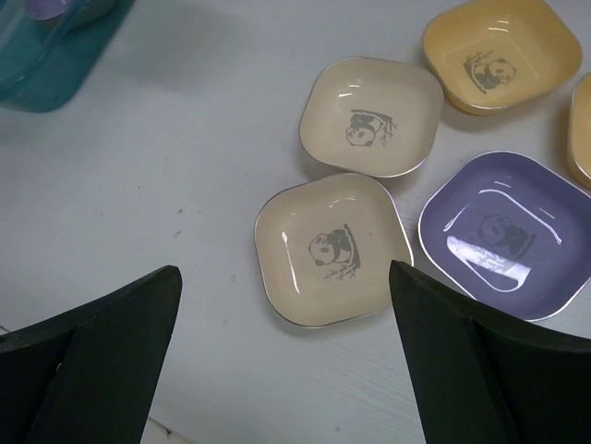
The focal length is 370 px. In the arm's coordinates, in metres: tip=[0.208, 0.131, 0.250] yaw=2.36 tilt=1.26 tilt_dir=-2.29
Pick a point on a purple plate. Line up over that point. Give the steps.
Purple plate: at (503, 228)
Going straight down, the gripper lands at: (333, 328)
Offset right in the image ≈ 0.174 m
Offset up in the image ≈ 0.090 m
Image right, in the arm's axes = (cos(yaw), sin(yaw)) = (cos(2.36), sin(2.36)) = (-0.710, 0.704)
Image up, in the arm's axes = (-sin(yaw), cos(yaw)) = (-0.704, -0.710)
Move = offset right × image right + offset up × image up = 0.174 × (-0.710, 0.704) + 0.090 × (-0.704, -0.710) = (-0.187, 0.059) m
New position = tip + move = (0.208, 0.131) + (-0.187, 0.059) = (0.021, 0.190) m
Distance to move = √((-0.187)² + 0.059²) = 0.196 m
Lined up to begin with (within 0.02 m)? 0.196 ≥ 0.02, so no
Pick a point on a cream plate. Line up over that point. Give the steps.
Cream plate: at (329, 235)
Going straight down, the gripper lands at: (333, 328)
Offset right in the image ≈ 0.000 m
Offset up in the image ≈ 0.096 m
Image right, in the arm's axes = (cos(yaw), sin(yaw)) = (cos(2.36), sin(2.36)) = (-0.710, 0.704)
Image up, in the arm's axes = (-sin(yaw), cos(yaw)) = (-0.704, -0.710)
Move = offset right × image right + offset up × image up = 0.000 × (-0.710, 0.704) + 0.096 × (-0.704, -0.710) = (-0.068, -0.068) m
New position = tip + move = (0.208, 0.131) + (-0.068, -0.068) = (0.140, 0.063) m
Distance to move = √((-0.068)² + (-0.068)²) = 0.096 m
Lined up to begin with (within 0.02 m)? 0.096 ≥ 0.02, so no
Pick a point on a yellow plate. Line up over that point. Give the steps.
Yellow plate: at (497, 53)
Going straight down, the gripper lands at: (333, 328)
Offset right in the image ≈ 0.207 m
Offset up in the image ≈ 0.304 m
Image right, in the arm's axes = (cos(yaw), sin(yaw)) = (cos(2.36), sin(2.36)) = (-0.710, 0.704)
Image up, in the arm's axes = (-sin(yaw), cos(yaw)) = (-0.704, -0.710)
Move = offset right × image right + offset up × image up = 0.207 × (-0.710, 0.704) + 0.304 × (-0.704, -0.710) = (-0.361, -0.070) m
New position = tip + move = (0.208, 0.131) + (-0.361, -0.070) = (-0.153, 0.061) m
Distance to move = √((-0.361)² + (-0.070)²) = 0.368 m
Lined up to begin with (within 0.02 m)? 0.368 ≥ 0.02, so no
